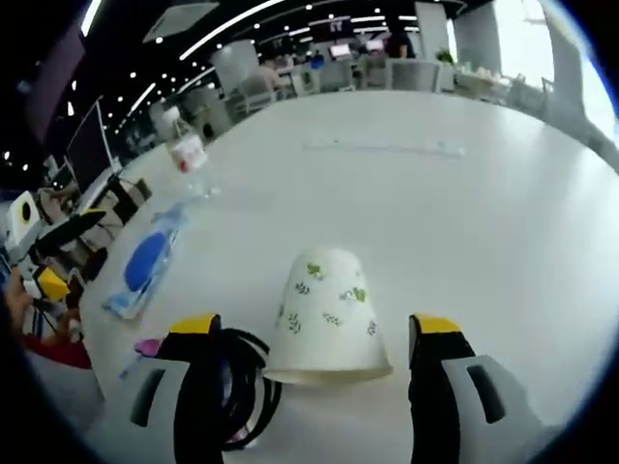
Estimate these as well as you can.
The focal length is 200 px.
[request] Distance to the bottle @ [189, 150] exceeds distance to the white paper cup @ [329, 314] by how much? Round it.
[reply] 18 cm
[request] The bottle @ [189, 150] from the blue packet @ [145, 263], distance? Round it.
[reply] 19 cm
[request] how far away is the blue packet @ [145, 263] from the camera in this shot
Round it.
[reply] 23 cm
